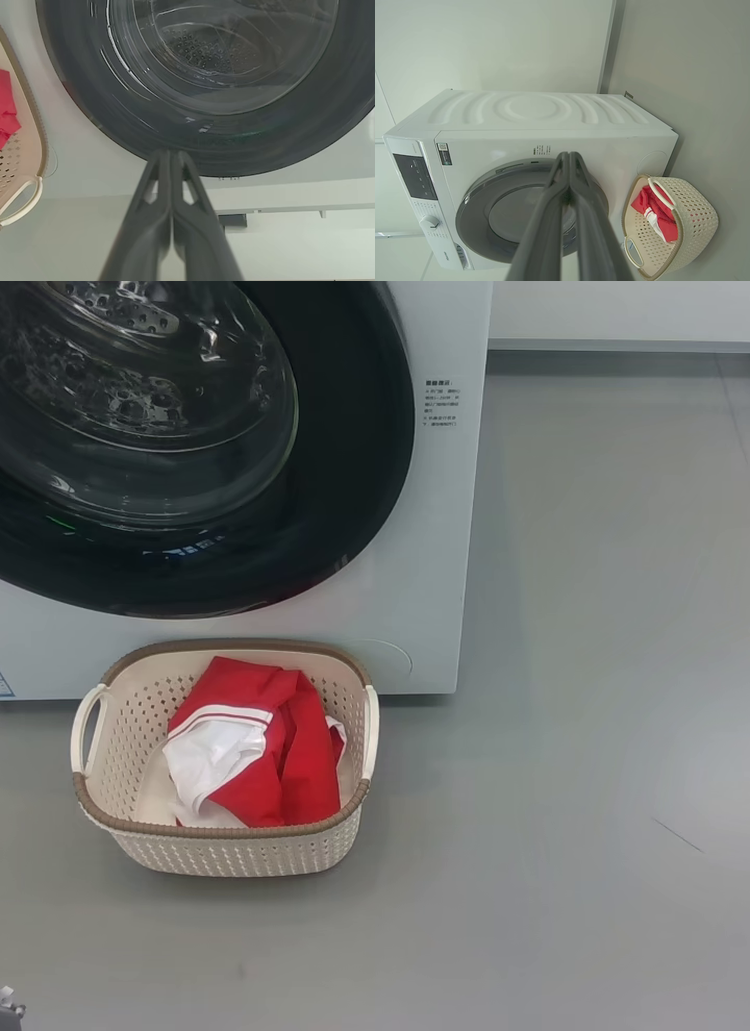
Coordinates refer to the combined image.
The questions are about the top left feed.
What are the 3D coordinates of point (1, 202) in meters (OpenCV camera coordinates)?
(-0.271, 0.091, 0.478)

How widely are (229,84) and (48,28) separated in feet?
0.877

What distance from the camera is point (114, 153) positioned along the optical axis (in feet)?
1.904

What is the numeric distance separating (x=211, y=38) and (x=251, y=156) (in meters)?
0.181

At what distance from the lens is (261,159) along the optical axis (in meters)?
0.483

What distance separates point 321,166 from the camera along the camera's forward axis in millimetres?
549

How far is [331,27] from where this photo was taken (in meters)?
0.441

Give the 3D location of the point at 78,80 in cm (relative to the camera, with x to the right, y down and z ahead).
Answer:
(-15.5, -8.5, 46.9)

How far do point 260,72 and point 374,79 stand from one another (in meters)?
0.144

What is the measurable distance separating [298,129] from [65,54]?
0.341 m

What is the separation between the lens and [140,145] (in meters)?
0.504

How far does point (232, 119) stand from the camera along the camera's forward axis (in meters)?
0.497

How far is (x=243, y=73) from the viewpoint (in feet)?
1.630

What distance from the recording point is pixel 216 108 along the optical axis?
499 mm

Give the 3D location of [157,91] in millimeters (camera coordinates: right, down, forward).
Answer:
(-44, -72, 488)

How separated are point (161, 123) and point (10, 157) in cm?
25.7

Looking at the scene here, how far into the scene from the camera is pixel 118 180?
58.6 centimetres

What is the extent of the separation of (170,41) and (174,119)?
0.383ft
